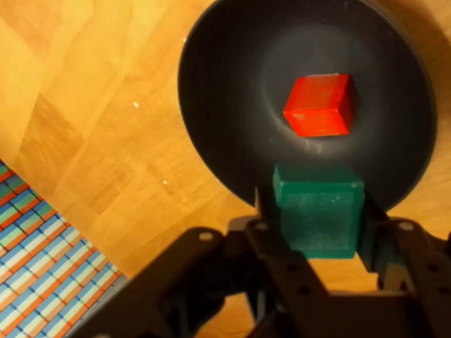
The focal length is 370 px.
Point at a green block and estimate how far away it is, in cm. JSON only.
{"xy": [321, 222], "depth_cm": 14.5}
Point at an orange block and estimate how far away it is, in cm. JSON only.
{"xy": [319, 105], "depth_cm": 25.3}
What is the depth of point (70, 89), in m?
0.43
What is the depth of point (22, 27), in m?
0.40
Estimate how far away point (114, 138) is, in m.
0.44
